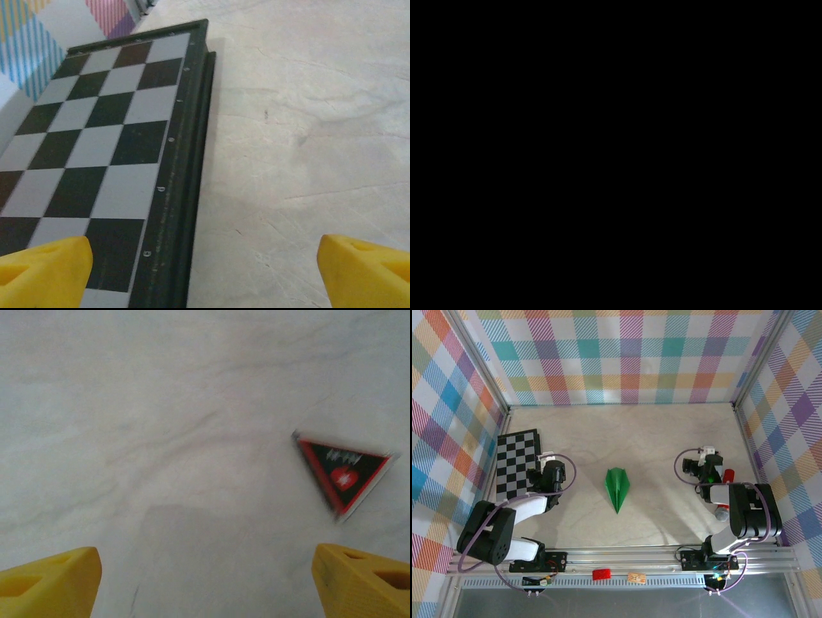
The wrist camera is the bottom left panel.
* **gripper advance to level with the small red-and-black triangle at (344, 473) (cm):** 7.5
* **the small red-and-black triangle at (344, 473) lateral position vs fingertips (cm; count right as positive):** 9.0
